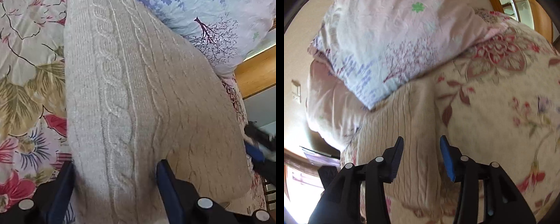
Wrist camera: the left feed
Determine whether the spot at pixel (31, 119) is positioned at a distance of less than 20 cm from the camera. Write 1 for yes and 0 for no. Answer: 1
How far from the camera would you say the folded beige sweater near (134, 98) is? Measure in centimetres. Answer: Roughly 11.8 cm from the viewpoint.
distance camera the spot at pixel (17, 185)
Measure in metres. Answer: It's about 0.096 m away.
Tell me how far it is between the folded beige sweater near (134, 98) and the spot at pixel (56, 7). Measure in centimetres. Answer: Approximately 13.9 cm.
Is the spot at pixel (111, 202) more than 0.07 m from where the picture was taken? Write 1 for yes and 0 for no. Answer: 1
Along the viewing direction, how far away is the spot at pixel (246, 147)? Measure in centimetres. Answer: 27.1 cm, roughly.
